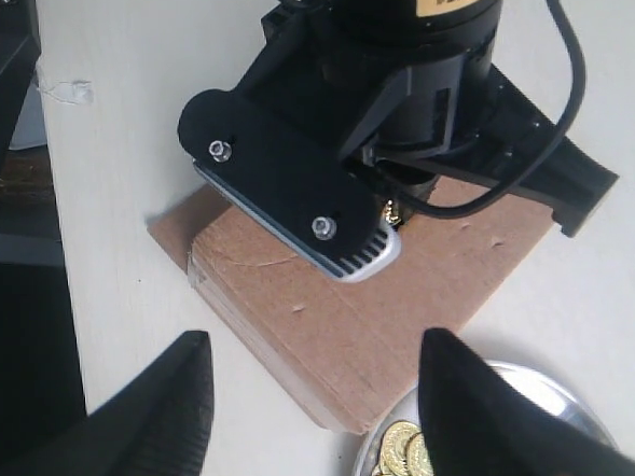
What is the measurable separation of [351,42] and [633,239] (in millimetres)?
390

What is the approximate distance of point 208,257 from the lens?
0.280m

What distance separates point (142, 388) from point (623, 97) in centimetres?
53.5

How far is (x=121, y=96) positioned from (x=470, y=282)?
0.295 metres

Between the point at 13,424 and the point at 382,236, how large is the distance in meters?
0.370

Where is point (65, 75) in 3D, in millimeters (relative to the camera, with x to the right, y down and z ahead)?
(-194, -125, 407)

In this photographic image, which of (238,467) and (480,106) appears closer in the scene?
(480,106)

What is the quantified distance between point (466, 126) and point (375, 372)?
0.142 metres

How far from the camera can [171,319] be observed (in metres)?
0.370

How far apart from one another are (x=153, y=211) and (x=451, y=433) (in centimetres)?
33.0

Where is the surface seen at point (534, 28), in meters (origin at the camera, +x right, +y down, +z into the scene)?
(0.203, -0.196, 0.498)

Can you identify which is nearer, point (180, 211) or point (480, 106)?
point (480, 106)

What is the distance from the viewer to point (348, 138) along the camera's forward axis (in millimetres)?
167

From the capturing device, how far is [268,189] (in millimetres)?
164

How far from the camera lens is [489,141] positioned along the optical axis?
19.0cm

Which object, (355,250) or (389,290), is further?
(389,290)

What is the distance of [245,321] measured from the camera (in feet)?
0.973

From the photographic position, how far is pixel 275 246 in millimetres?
287

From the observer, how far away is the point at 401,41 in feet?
0.524

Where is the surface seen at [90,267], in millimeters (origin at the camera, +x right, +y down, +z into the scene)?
(-158, 21, 371)

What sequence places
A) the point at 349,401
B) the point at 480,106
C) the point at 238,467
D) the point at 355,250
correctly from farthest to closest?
1. the point at 238,467
2. the point at 349,401
3. the point at 480,106
4. the point at 355,250

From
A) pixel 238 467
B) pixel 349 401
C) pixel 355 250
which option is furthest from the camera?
pixel 238 467

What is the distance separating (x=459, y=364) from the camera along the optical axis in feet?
0.329
